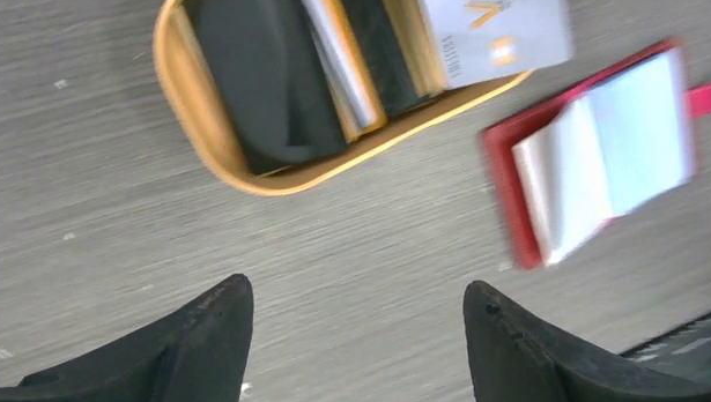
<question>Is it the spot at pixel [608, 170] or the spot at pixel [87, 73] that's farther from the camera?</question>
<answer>the spot at pixel [608, 170]</answer>
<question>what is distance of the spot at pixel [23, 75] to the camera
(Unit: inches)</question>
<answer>8.9 inches</answer>
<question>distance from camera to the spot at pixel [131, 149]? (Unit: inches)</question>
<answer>9.7 inches</answer>
